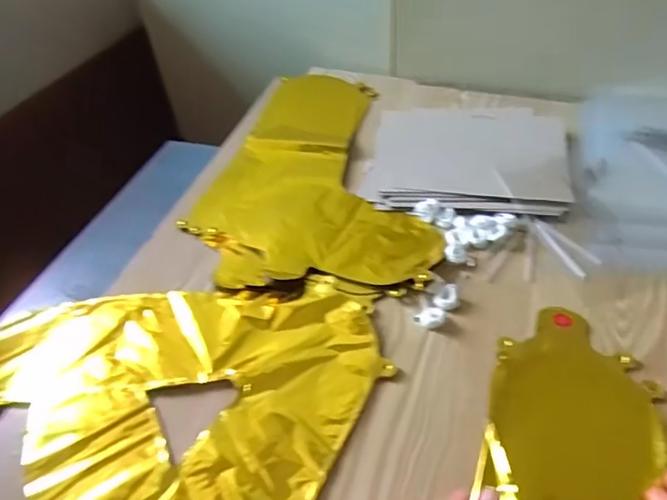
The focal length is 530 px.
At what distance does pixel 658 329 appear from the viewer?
45.5 centimetres

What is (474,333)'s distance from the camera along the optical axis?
0.463m

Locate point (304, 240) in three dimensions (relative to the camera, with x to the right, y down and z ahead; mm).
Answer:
(-30, -10, 551)

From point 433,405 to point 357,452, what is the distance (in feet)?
0.236

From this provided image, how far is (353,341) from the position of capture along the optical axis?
461 millimetres

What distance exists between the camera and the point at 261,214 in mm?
586

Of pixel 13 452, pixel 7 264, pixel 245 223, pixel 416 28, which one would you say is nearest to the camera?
pixel 13 452

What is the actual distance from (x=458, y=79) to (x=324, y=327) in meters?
0.485

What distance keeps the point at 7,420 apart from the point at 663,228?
63.1 centimetres

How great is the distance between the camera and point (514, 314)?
1.564 feet

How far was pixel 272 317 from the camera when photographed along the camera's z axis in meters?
0.488

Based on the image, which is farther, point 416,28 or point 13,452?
point 416,28

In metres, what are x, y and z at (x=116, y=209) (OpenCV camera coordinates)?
(-0.263, -0.050, 0.643)

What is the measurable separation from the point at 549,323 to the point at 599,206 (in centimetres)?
17.3

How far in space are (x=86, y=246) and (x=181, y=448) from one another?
0.988ft

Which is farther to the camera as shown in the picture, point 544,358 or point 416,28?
point 416,28

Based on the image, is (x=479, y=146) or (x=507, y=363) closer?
(x=507, y=363)

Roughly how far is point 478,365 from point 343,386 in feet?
0.374

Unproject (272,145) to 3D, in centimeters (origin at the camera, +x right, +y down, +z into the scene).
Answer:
(-7.9, -13.6, 68.5)

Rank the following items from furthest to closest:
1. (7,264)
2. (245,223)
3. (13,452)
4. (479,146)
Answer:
(7,264), (479,146), (245,223), (13,452)

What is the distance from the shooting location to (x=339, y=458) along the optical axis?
1.281 ft

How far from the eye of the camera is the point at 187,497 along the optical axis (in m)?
0.374

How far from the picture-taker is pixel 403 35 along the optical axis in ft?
2.501
